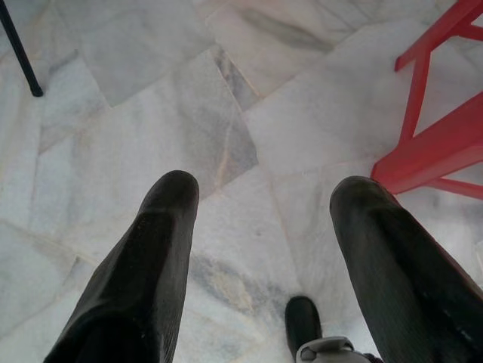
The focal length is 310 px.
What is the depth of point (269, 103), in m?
0.735
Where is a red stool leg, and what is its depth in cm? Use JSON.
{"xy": [448, 147], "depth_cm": 43.2}
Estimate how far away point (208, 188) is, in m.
0.707
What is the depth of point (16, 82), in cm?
83.5
